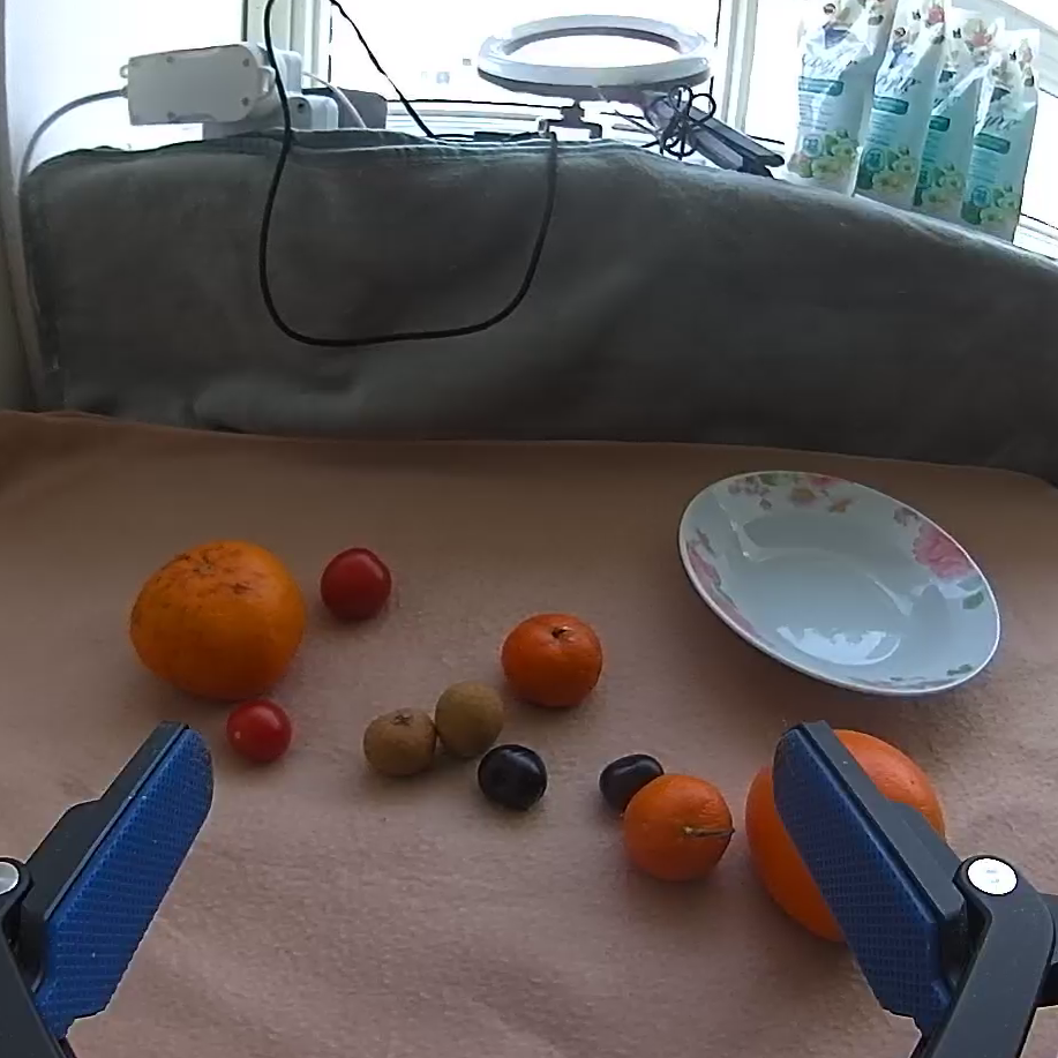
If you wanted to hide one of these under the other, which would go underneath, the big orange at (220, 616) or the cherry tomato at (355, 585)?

the cherry tomato

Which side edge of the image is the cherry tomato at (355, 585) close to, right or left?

left

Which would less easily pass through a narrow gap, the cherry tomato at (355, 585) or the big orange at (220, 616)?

the big orange

